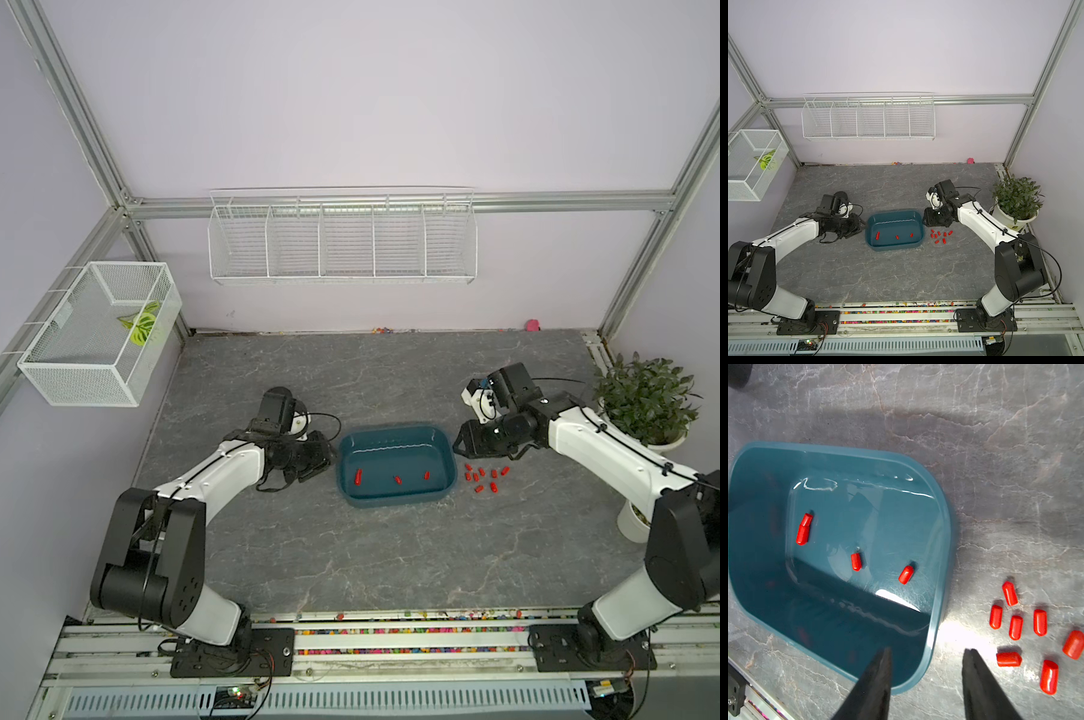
[request] Is the gap between the fingertips and the box at pixel (761, 524) smaller than 15cm?
[reply] No
